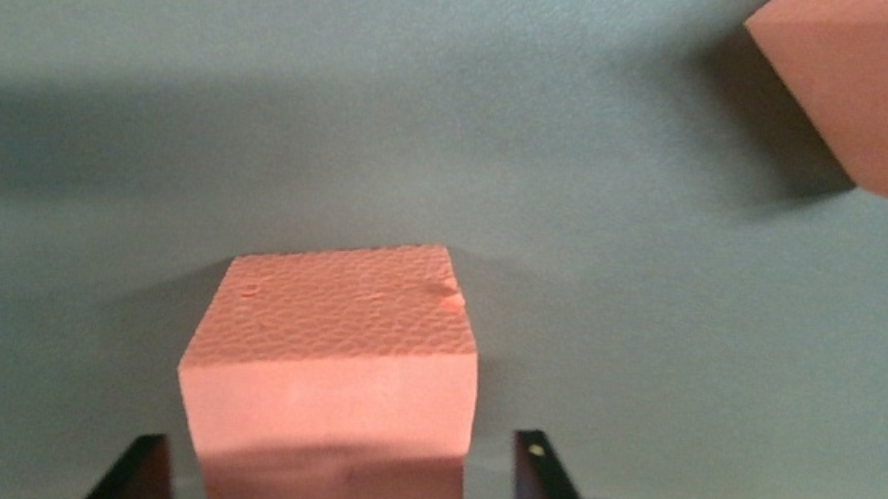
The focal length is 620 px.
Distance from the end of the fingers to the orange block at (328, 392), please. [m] Around 0.05m.
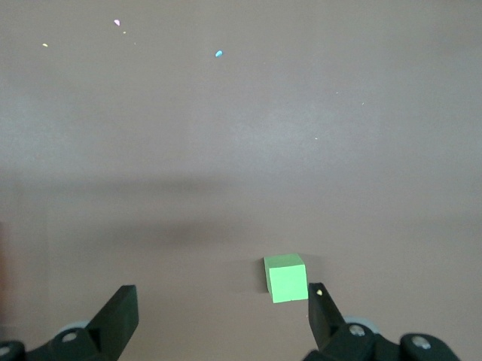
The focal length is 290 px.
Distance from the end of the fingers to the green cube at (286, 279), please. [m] Around 0.34m.
